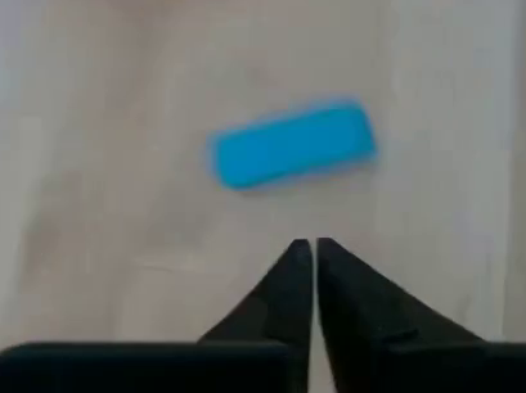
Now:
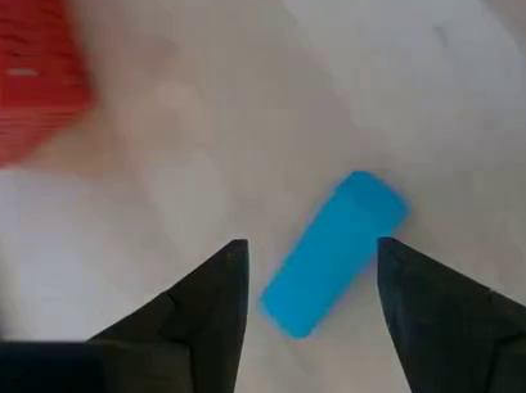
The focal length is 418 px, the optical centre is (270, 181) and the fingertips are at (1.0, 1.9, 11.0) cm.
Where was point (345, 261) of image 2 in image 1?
[297, 155]
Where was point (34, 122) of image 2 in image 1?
out of view
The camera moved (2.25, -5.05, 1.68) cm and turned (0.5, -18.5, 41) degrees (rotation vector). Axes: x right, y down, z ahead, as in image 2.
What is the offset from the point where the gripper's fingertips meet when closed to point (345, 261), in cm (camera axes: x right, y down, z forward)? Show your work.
In image 1: (297, 155)
Lens distortion: small
Corrected for the turn = (297, 155) rotated by (-0.5, 18.5, -41) degrees = (403, 96)
Parallax in y = 96 - 261 = -165 px
Pixels from centre = 96 - 181 = -85 px
Depth = (focal length * move down - pixels from centre * move ahead) / parallax = (418 * (-5.05) - (-85) * 1.68) / (-165) = (-2110.9 - (-142.8)) / (-165) = -1968.1 / (-165) = 11.9 cm
Right of the camera = (x - centre x) * depth / focal length = (345 - 270) * 11.9 / 418 = 2.1 cm
Down from the camera = (y - centre y) * depth / focal length = (261 - 181) * 11.9 / 418 = 2.3 cm
From the fingertips = (right, down, depth) - fingertips = (2.1, 2.3, 11.9) - (1.0, 1.9, 11.0) = (1.1, 0.4, 0.9) cm
Would the fingertips close on that exact spot? maybe
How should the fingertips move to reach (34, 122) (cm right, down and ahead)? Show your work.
In image 1: out of view, so can't triangulate
Depth: about 17.7 cm
Right of the camera = (x - centre x) * depth / focal length = (34 - 270) * 17.7 / 418 = -10.0 cm
Down from the camera = (y - centre y) * depth / focal length = (122 - 181) * 17.7 / 418 = -2.5 cm
From the fingertips = (right, down, depth) - fingertips = (-10.0, -2.5, 17.7) - (1.0, 1.9, 11.0) = (-11.0, -4.4, 6.7) cm
Would the fingertips close on that exact spot? no
